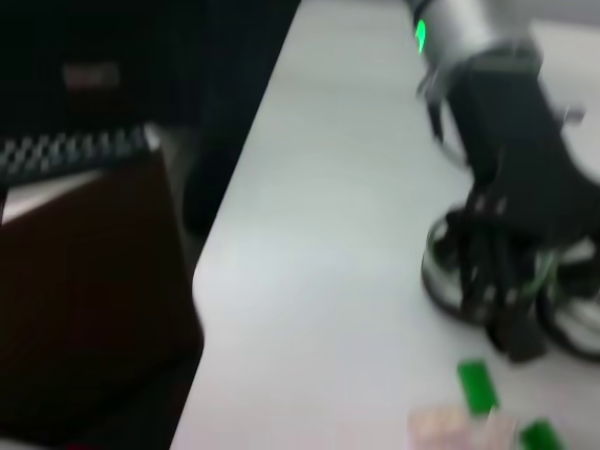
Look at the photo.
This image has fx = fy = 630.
Operator: Checking: how far is the green block at [474, 376] from my camera right now? Give it in cm.
Robot: 37.2 centimetres.
Operator: Need to know how long the green block at [474, 376] is before moving on. Give it in cm.
Robot: 3.1 centimetres.
Operator: How wide is the green block at [474, 376] from the gripper's point of view? Give it in cm.
Robot: 1.7 centimetres.
